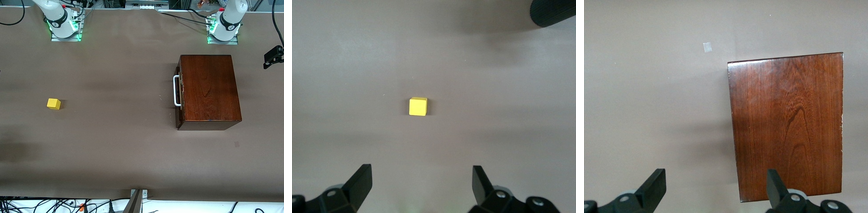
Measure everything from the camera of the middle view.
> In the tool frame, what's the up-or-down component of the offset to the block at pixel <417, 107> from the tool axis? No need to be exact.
Up 2 cm
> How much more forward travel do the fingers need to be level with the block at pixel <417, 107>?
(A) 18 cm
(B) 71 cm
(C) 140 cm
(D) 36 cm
(D) 36 cm
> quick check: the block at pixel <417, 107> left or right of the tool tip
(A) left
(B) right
(A) left
